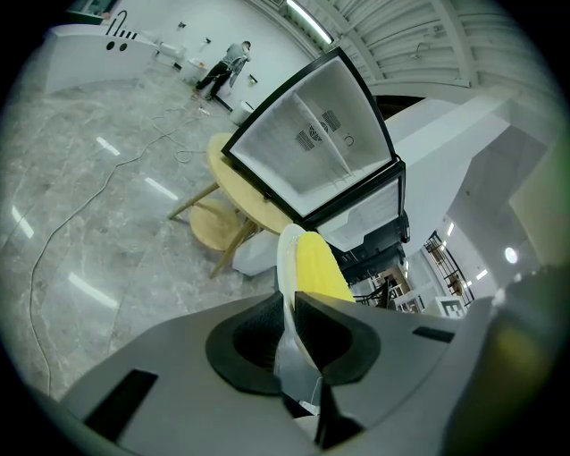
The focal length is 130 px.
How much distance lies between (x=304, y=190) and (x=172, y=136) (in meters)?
1.572

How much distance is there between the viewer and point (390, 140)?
33.9 cm

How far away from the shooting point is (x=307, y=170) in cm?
63.4

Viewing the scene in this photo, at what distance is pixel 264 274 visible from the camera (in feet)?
3.419

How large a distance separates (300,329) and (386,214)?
741 millimetres

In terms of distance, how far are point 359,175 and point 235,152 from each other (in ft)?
1.468

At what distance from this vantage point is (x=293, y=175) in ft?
2.144

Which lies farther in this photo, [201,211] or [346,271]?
[346,271]

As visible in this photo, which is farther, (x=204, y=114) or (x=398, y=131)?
(x=204, y=114)

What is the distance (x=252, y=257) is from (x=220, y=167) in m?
0.672

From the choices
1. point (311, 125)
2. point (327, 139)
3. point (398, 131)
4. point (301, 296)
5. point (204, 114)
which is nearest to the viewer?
point (301, 296)

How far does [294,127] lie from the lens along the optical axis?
49.4cm

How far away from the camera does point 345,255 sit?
3.861 ft

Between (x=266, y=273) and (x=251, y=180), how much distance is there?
0.760 metres

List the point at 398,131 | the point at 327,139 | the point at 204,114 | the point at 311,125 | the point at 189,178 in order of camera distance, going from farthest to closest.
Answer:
the point at 204,114, the point at 189,178, the point at 398,131, the point at 311,125, the point at 327,139

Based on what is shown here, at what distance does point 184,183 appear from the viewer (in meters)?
0.986

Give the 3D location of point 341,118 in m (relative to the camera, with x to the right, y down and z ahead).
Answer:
(0.242, -0.470, 0.458)

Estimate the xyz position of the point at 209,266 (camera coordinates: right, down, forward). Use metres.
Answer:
(-0.544, 0.281, 0.882)

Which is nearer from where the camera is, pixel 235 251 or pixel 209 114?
pixel 235 251

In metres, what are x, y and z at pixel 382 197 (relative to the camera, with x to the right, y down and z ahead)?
(0.414, -0.131, 0.491)

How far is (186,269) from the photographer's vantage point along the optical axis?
0.741m

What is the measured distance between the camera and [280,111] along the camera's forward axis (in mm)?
443

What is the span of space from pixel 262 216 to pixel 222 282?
754mm
